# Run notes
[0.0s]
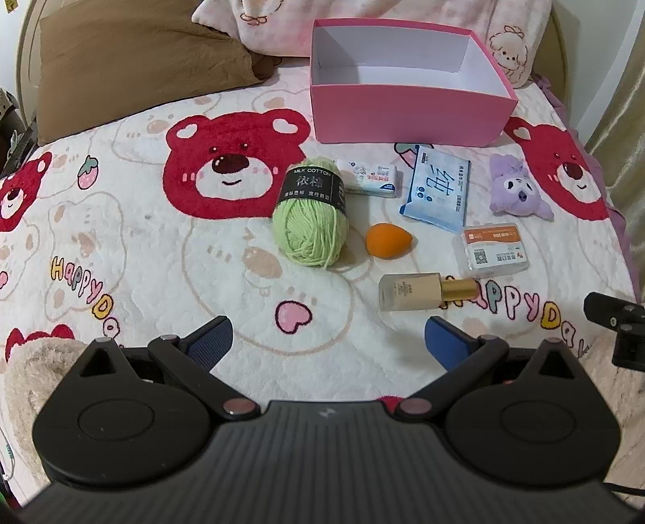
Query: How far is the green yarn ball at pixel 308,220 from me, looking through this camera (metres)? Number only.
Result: 0.294
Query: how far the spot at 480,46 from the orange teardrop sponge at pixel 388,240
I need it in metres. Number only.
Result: 0.386
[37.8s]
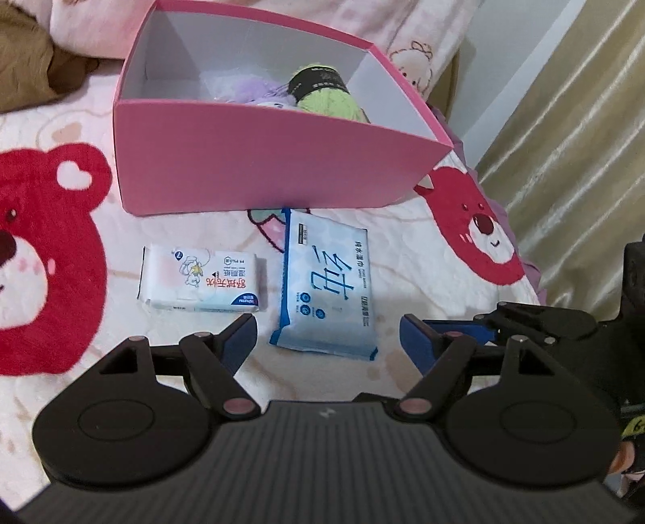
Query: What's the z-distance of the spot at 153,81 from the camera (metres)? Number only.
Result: 0.272
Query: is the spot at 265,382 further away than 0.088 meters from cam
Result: yes
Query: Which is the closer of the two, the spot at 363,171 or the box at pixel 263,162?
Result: box at pixel 263,162
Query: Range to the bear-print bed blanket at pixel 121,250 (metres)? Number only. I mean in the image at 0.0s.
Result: 0.354
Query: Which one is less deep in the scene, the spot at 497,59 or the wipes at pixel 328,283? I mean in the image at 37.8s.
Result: wipes at pixel 328,283
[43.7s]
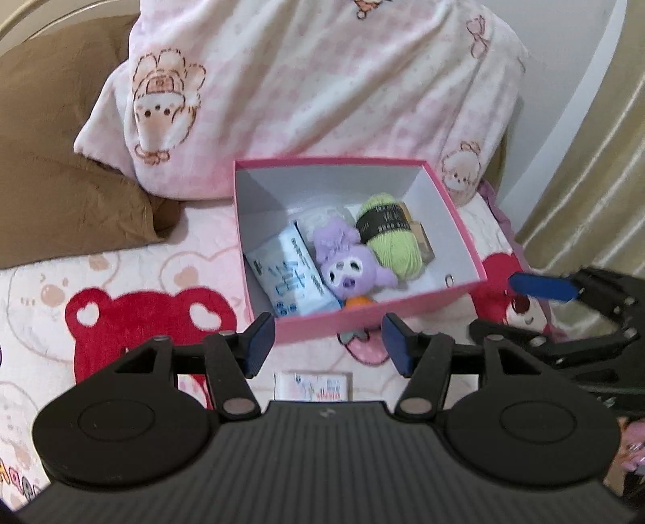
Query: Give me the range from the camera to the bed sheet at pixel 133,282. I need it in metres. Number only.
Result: 0.337
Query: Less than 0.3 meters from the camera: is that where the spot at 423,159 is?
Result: no
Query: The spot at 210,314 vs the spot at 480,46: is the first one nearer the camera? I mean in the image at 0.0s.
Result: yes
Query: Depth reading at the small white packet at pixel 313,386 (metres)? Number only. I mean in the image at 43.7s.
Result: 0.315
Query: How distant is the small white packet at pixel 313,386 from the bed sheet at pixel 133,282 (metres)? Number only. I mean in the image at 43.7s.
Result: 0.263
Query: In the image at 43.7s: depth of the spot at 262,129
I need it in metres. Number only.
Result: 0.354
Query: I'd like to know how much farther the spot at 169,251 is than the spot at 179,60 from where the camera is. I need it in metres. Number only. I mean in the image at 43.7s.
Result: 0.119
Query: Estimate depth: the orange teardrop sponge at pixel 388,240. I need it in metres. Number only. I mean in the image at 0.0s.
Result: 0.324
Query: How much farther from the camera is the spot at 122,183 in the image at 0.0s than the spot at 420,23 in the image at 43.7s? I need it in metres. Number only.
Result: 0.096
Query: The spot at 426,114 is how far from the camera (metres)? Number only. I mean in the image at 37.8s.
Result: 0.284
